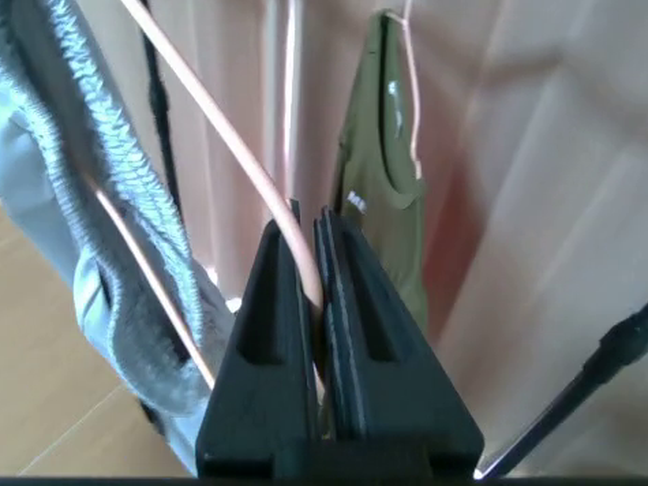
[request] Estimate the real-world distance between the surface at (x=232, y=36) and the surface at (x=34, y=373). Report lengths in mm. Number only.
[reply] 1098
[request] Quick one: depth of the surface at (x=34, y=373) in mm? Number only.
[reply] 1177
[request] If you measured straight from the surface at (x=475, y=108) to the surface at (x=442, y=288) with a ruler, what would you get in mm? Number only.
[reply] 350
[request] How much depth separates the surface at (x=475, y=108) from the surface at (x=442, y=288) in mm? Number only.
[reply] 240
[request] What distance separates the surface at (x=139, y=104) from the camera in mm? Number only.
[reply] 963
